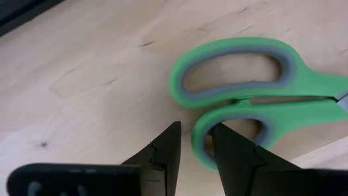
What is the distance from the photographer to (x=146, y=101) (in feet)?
0.338

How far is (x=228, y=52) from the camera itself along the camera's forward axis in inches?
3.67

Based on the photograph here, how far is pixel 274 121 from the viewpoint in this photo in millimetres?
99

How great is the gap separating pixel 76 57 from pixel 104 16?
1.09 inches

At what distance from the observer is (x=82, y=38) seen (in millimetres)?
96

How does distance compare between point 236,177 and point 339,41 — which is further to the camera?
point 339,41

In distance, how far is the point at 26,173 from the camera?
0.034 metres

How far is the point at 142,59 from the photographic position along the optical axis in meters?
0.099

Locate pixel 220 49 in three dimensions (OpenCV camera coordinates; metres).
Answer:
(0.023, -0.026, 0.092)

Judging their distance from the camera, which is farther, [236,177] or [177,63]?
[177,63]

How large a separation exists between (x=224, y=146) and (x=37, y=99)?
108 mm

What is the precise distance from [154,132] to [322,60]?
0.347 feet

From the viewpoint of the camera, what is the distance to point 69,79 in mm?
100

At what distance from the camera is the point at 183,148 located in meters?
0.109

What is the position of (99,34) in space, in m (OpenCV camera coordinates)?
(-0.042, -0.036, 0.096)

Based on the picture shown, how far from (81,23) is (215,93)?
8.2 centimetres
